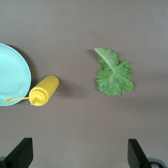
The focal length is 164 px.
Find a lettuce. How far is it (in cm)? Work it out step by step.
Position in the image: (114, 73)
Edge pixels: (113, 51), (115, 95)
Size in the image = √((115 − 113)² + (95 − 51)²) = 44 px
Actual size ≈ 14.0 cm
Depth = focal length × actual size ÷ size in the image = 164 × 14.0 ÷ 44 = 52.2 cm
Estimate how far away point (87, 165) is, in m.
0.61
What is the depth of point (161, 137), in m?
0.57
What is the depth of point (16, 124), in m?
0.57
